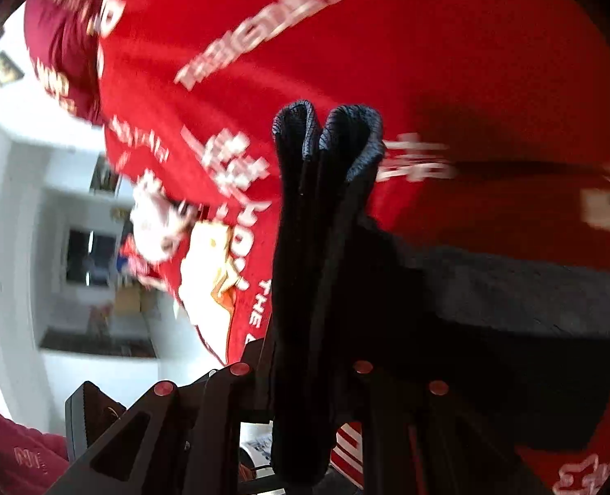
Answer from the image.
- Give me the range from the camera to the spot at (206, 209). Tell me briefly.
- About 36 in from the camera.
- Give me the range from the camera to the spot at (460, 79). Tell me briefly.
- About 6 in from the camera.
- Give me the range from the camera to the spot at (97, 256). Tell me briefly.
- About 129 in from the camera.
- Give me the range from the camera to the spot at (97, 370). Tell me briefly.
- About 95 in from the camera.
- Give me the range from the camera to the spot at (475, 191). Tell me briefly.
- About 10 in from the camera.
